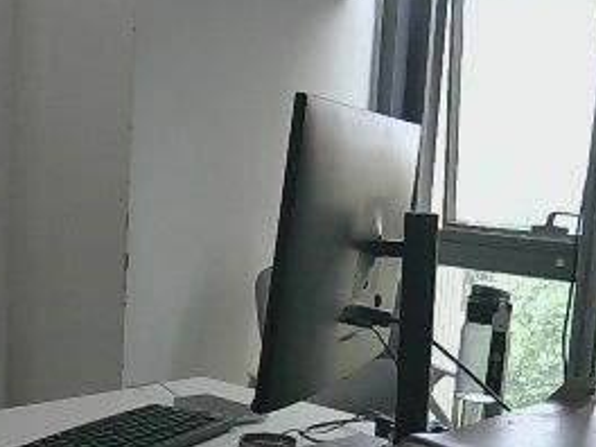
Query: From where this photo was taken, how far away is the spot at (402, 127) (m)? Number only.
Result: 1.384
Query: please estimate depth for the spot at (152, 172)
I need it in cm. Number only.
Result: 249.3
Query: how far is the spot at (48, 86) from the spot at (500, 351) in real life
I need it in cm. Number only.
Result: 153.9
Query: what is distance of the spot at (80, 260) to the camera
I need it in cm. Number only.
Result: 253.1
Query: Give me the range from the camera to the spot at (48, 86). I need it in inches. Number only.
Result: 101.2
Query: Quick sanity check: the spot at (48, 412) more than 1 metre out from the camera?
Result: yes
